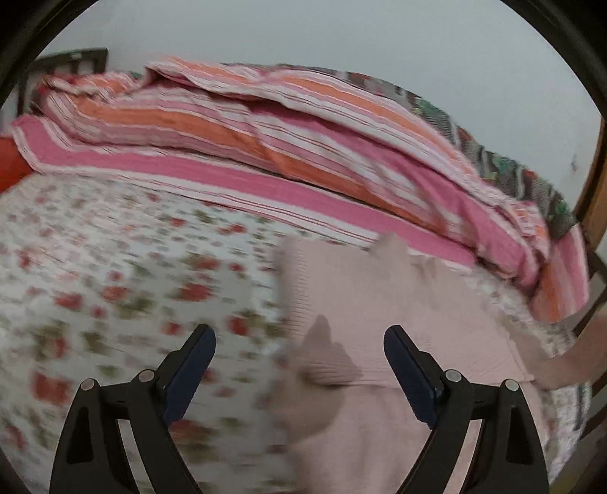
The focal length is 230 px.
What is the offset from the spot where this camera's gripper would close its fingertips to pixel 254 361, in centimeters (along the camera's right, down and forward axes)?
(-3.1, 3.3, 2.1)

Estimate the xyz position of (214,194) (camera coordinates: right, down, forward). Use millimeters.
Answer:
(-120, -98, 302)

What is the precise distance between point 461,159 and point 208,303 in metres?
0.53

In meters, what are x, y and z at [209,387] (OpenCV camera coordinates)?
(-0.057, 0.078, 0.126)

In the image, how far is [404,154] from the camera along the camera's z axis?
0.33m

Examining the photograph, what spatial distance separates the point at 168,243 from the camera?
0.21 metres

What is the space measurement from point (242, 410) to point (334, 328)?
0.327 ft

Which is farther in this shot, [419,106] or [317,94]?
[419,106]

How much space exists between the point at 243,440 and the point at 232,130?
1.244ft

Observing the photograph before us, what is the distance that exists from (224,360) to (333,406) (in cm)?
8.2

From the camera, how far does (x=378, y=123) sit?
308mm

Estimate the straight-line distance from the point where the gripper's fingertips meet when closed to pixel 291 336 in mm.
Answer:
51

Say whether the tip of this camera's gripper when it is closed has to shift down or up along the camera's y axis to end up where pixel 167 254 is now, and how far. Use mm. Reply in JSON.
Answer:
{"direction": "up", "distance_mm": 44}

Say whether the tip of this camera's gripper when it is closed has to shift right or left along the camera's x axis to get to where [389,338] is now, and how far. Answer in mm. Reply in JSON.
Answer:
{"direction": "right", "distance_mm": 43}

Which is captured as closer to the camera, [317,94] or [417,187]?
[317,94]

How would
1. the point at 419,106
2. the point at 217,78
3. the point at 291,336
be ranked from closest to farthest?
the point at 291,336 → the point at 217,78 → the point at 419,106

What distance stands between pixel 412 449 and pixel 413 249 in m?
0.31

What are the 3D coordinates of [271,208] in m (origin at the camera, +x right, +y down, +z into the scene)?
(-0.039, -0.078, 0.318)

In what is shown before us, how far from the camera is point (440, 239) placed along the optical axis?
40.5 centimetres

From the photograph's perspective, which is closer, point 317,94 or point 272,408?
point 272,408

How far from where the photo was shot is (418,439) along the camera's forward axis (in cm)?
12.1

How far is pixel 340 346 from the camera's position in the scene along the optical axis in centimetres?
17.6

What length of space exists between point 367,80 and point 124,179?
0.51 meters

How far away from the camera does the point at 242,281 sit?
20.7 cm

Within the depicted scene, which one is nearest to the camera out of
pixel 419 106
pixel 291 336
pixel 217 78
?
pixel 291 336

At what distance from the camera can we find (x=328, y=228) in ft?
1.07

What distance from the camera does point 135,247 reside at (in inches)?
7.47
